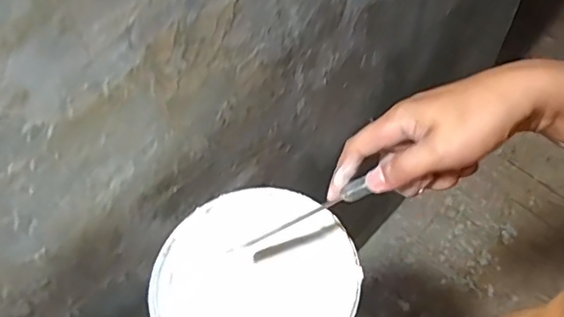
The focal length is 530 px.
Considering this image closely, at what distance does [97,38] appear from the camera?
380 millimetres

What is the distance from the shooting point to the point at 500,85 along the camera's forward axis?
34.7cm

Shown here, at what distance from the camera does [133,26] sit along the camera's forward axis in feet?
1.298

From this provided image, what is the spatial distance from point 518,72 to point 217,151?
332mm

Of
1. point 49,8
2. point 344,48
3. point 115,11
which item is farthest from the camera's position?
point 344,48

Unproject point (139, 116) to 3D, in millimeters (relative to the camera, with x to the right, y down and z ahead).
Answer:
(-117, -34, 458)

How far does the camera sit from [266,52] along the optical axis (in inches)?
21.19

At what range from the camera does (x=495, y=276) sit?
1456 mm

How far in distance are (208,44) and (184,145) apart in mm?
113

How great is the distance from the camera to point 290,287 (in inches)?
18.38

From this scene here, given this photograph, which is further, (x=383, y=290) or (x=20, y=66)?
(x=383, y=290)

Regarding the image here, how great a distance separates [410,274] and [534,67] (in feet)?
4.011

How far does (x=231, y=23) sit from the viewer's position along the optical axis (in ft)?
1.550

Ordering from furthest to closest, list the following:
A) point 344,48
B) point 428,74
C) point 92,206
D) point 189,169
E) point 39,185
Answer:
point 428,74
point 344,48
point 189,169
point 92,206
point 39,185

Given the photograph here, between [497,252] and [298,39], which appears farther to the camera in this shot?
[497,252]

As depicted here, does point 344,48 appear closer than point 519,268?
Yes

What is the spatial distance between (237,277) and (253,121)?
0.638 feet

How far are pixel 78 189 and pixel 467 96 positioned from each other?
0.318m

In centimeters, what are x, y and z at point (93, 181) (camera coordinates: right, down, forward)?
(-15.7, 2.0, 46.3)

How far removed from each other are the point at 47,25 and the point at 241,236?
0.239m

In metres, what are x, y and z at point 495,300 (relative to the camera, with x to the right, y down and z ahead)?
(0.607, 0.403, 1.426)

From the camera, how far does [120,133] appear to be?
454 millimetres

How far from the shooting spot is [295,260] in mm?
478
